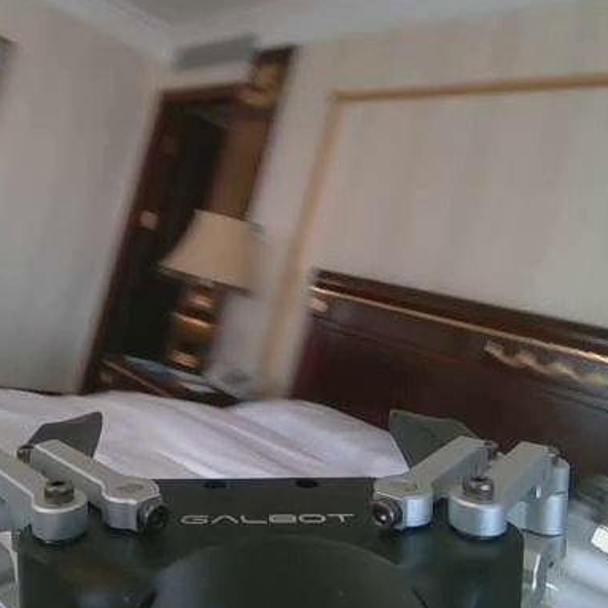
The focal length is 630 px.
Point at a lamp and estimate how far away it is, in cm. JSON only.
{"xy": [214, 255], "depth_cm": 283.9}
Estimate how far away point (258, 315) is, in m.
3.019
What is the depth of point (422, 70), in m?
2.565
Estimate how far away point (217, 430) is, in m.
1.648
